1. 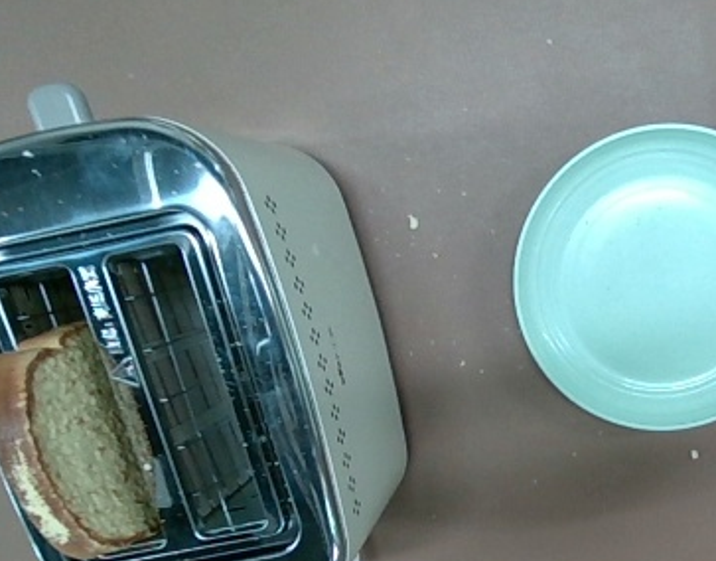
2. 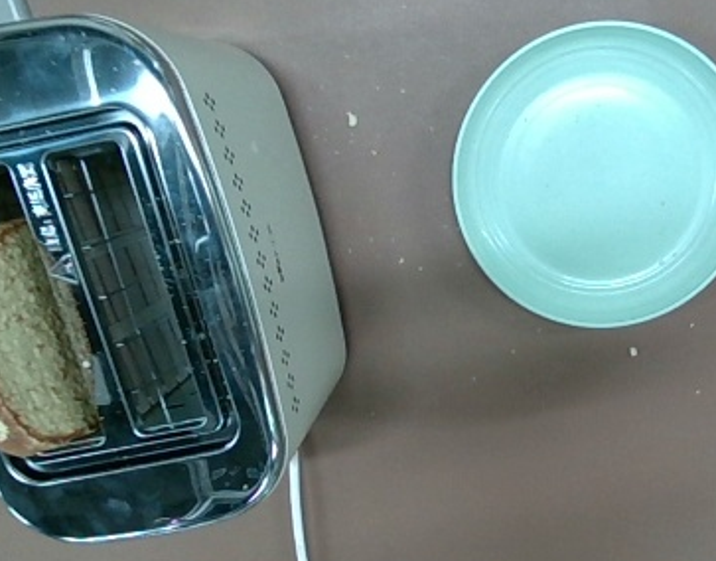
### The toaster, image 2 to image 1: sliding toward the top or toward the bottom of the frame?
toward the bottom

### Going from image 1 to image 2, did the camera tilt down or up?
down

